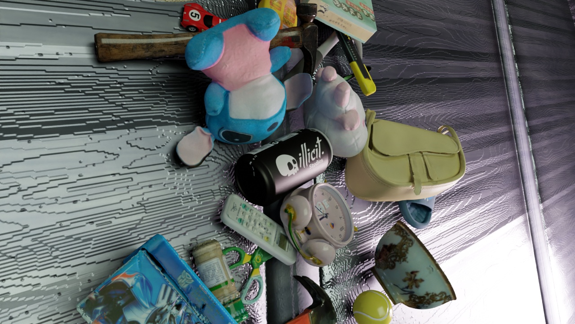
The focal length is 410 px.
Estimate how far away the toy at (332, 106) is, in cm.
66.4
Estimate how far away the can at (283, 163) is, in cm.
62.0
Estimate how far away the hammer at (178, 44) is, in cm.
58.6
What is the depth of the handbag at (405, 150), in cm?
76.8
